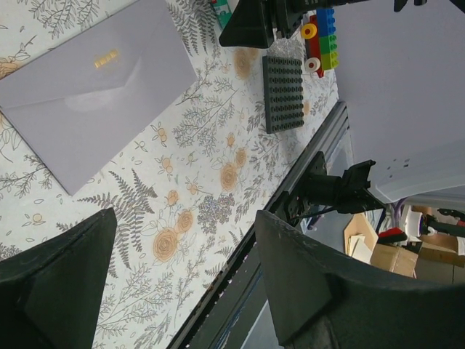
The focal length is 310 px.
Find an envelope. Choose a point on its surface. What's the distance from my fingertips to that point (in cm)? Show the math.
Where the fingertips would meet: pixel (184, 217), depth ≈ 14.9 cm
Envelope: pixel (79, 101), depth ≈ 28.7 cm
Ahead = object depth - fingertip depth = 28.7 - 14.9 = 13.8 cm
Right of the fingertips ≈ -9.8 cm
Down from the fingertips ≈ -8.9 cm
Total distance = √(ahead² + right² + down²) = √(13.8² + (-9.8)² + (-8.9)²) = 19.1 cm
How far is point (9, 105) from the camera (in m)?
0.24
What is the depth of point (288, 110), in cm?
56.8
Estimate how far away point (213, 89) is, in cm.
42.7
